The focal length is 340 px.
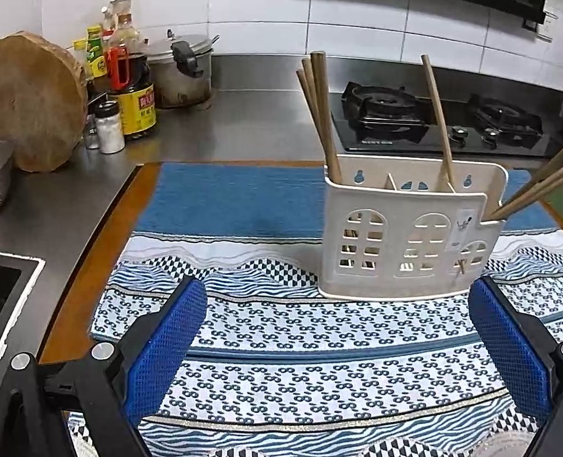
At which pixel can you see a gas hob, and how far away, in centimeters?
[415, 137], 75.1 centimeters

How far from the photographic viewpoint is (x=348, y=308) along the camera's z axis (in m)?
0.35

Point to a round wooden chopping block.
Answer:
(25,100)

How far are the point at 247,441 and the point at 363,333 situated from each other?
15.5cm

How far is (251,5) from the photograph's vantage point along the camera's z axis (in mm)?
876

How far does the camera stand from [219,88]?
3.356 ft

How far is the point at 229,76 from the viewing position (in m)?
1.00

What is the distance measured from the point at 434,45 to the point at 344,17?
0.33 meters

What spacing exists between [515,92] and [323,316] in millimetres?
1229

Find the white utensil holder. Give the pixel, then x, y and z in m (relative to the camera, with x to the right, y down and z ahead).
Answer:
(408, 239), at (0.116, 0.012, 0.296)

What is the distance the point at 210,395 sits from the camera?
0.27 meters

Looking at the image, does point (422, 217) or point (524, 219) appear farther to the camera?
point (524, 219)

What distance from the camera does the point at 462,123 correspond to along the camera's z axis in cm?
84.8

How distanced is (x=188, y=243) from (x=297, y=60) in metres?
0.79

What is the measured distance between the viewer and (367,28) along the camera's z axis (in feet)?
3.01

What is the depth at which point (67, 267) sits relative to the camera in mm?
407

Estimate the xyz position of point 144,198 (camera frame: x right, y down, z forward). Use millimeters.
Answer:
(-223, -42, 513)

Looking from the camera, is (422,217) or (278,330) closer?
(422,217)

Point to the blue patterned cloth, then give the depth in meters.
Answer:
[312, 357], 0.302 meters

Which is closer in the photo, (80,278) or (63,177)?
(80,278)

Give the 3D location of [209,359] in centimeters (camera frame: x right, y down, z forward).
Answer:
(-7.2, 12.6, 30.3)

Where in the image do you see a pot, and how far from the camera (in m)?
[181,70], 0.764 m
